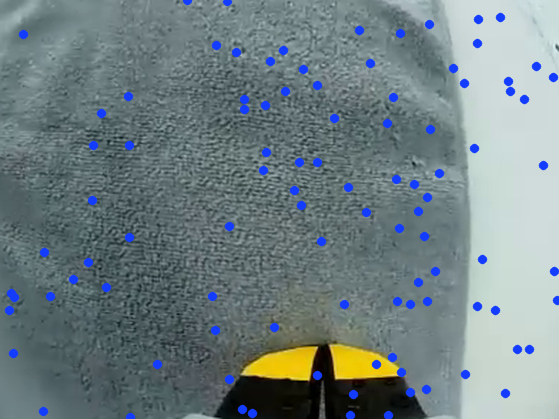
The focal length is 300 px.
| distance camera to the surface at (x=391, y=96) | 4.7 in |
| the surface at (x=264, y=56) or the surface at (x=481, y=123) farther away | the surface at (x=481, y=123) |
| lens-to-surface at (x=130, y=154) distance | 4.1 in |
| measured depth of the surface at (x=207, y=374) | 4.1 in |
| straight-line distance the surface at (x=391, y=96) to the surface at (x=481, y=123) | 2.6 in |
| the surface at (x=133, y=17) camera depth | 4.2 in |
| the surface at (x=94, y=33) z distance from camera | 4.0 in |
